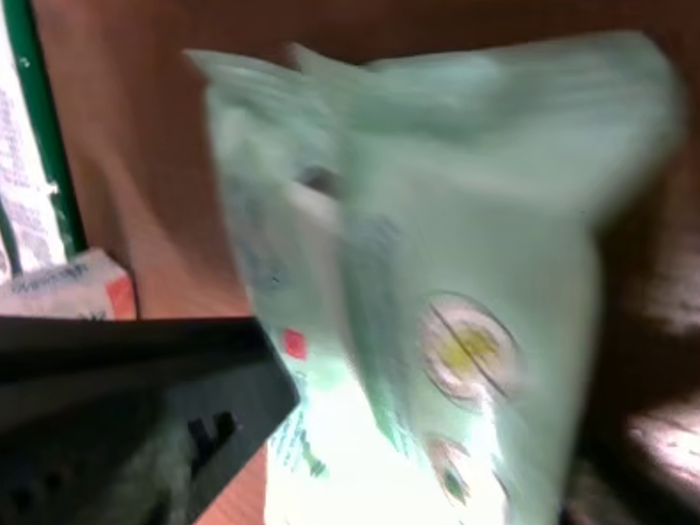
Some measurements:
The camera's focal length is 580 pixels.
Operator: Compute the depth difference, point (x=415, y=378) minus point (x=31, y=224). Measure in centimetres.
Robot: -15.1 centimeters
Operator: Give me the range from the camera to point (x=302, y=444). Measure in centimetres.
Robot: 12.4 centimeters
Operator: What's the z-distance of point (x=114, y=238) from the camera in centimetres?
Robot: 20.9 centimeters
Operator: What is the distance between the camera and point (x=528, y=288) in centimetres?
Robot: 7.4 centimeters
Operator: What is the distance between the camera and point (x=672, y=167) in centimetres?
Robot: 7.0 centimeters
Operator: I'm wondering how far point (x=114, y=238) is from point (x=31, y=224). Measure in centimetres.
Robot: 5.5 centimeters
